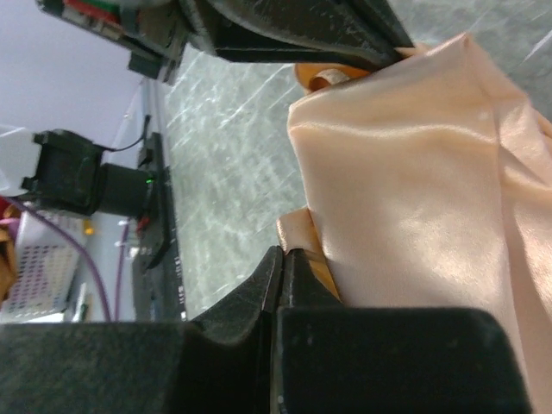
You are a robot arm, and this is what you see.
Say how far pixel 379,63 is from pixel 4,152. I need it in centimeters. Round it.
37 cm.
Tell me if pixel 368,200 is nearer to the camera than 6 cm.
No.
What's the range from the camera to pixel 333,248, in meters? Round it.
0.15 m.
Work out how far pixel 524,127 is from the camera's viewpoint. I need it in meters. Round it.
0.12 m.
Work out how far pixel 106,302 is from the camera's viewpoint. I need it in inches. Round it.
23 in.
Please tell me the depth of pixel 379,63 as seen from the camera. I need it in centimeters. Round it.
14 cm.
